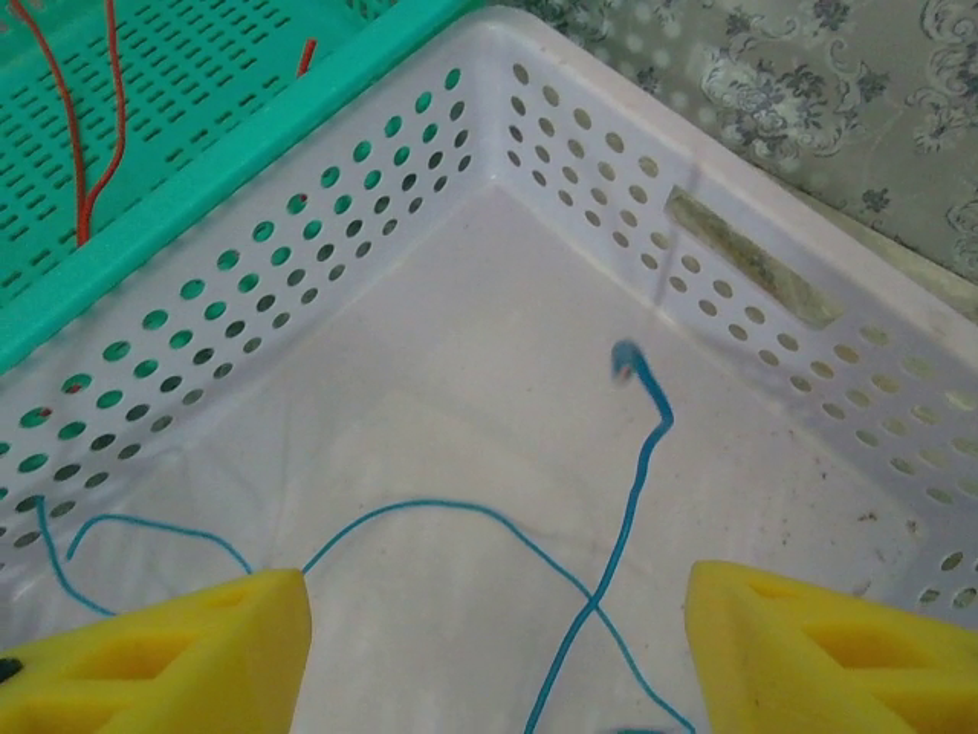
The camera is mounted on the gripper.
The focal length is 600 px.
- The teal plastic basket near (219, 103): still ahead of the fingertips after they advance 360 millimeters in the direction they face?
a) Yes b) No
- b
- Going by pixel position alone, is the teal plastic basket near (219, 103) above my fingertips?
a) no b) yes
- b
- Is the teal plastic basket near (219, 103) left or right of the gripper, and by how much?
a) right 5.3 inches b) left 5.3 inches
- b
